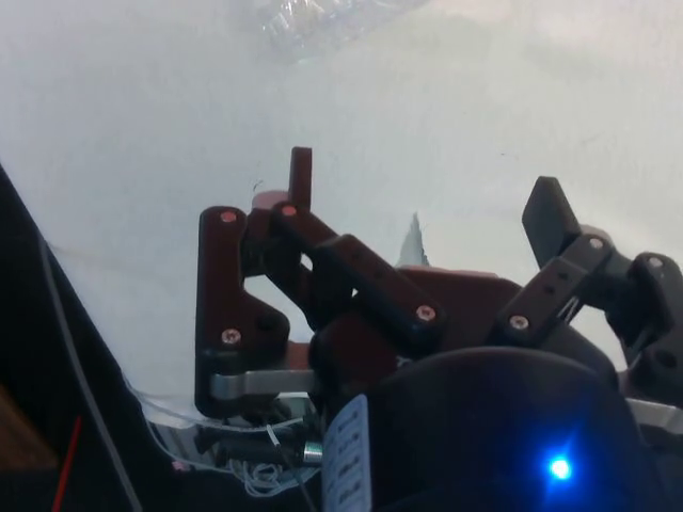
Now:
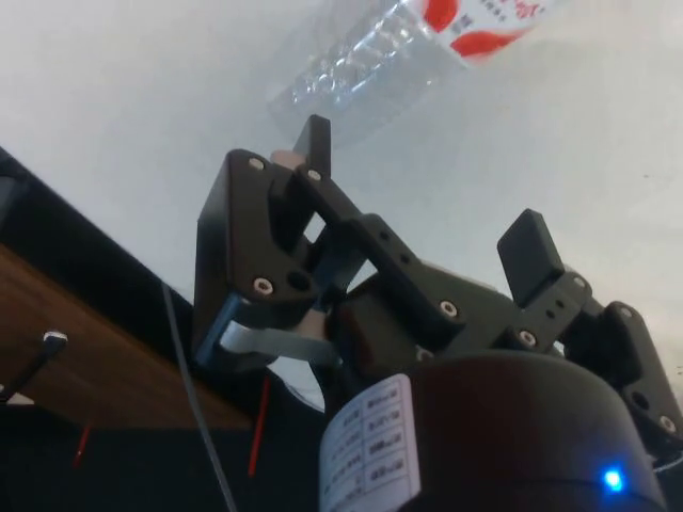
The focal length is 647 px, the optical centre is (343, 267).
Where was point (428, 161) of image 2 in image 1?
[348, 117]
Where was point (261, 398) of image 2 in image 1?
[72, 436]
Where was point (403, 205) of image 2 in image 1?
[315, 161]
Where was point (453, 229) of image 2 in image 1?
[350, 193]
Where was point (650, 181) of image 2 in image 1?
[506, 159]
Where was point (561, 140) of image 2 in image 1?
[452, 110]
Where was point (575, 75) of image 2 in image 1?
[473, 51]
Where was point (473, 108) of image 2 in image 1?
[395, 69]
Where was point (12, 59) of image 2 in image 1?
out of view
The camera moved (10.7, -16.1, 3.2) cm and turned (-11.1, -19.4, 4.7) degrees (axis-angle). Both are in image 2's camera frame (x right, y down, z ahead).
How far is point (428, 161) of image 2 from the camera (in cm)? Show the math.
Match in image 1: (348, 117)
Lens distortion: small
Corrected for the turn = (348, 117) rotated by (11.1, 19.4, -4.7) degrees = (565, -48)
Shift in y = -48 − 161 = -209 px
Pixels from centre = -48 − 267 = -315 px
Depth = (focal length × move down − pixels from centre × move ahead) ÷ shift = (647 × (-16.1) − (-315) × 3.2) ÷ (-209) = (-10416.7 − (-1008)) ÷ (-209) = -9408.7 ÷ (-209) = 45.0 cm
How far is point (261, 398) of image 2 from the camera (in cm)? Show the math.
Match in image 1: (72, 436)
Lens distortion: small
Corrected for the turn = (72, 436) rotated by (11.1, 19.4, -4.7) degrees = (318, 310)
Shift in y = 310 − 398 = -88 px
Pixels from centre = 310 − 267 = 43 px
Depth = (focal length × move down − pixels from centre × move ahead) ÷ shift = (647 × (-16.1) − 43 × 3.2) ÷ (-88) = (-10416.7 − 137.6) ÷ (-88) = -10554.3 ÷ (-88) = 119.9 cm
